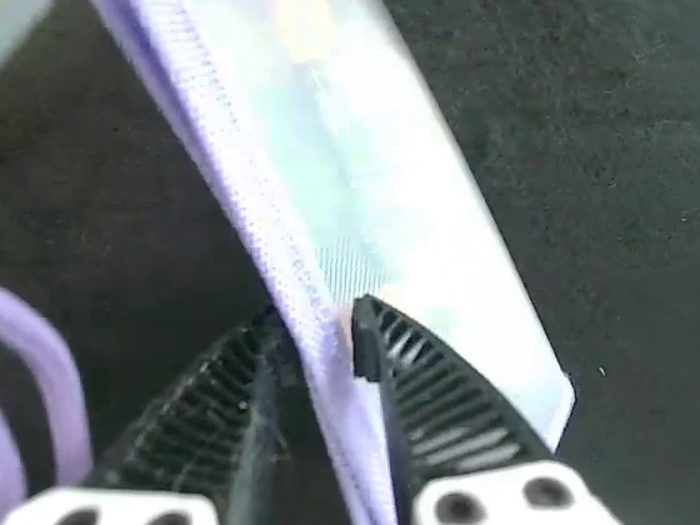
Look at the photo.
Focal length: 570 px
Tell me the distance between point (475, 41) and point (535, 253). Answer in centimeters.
9.1 cm.
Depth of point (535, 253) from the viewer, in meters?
0.239 m.
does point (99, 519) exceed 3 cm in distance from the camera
Yes.
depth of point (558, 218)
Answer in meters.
0.244 m.
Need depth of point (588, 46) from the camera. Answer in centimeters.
23.9 cm.
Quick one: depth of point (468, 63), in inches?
8.9 in.
